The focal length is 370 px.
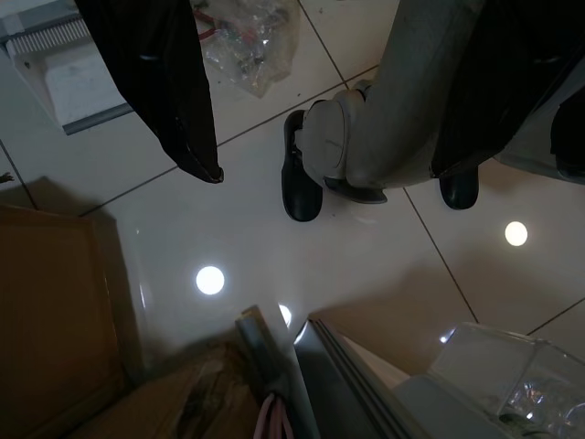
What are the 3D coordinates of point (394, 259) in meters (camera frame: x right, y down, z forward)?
(0.179, 0.077, 0.653)

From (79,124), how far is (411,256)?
604 millimetres

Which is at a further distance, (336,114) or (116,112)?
(116,112)

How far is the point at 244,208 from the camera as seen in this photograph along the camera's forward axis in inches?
25.21

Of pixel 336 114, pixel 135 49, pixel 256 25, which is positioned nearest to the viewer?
pixel 135 49

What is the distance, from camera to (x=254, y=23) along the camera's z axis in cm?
58.5

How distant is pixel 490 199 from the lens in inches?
26.38

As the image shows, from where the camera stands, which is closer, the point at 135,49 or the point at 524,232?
the point at 135,49

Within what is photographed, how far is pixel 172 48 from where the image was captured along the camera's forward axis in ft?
0.232

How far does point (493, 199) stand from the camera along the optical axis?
0.670 meters

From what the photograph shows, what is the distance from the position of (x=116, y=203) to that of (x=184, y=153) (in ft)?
1.999

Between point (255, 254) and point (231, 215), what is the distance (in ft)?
0.260

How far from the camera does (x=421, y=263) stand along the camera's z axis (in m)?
0.660

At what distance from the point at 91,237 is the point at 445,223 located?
1.976 ft

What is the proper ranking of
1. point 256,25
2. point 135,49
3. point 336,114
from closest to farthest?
point 135,49
point 336,114
point 256,25

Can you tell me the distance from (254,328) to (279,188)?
0.243m

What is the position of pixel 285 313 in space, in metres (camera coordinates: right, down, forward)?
(-0.013, 0.168, 0.638)

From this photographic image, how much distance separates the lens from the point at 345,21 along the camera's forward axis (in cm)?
64.4

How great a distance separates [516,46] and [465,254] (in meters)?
0.658

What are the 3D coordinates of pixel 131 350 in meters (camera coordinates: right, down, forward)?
(-0.272, 0.228, 0.621)

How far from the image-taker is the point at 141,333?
62.9 cm

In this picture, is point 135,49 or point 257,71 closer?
point 135,49

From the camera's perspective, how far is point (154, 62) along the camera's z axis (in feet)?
0.220
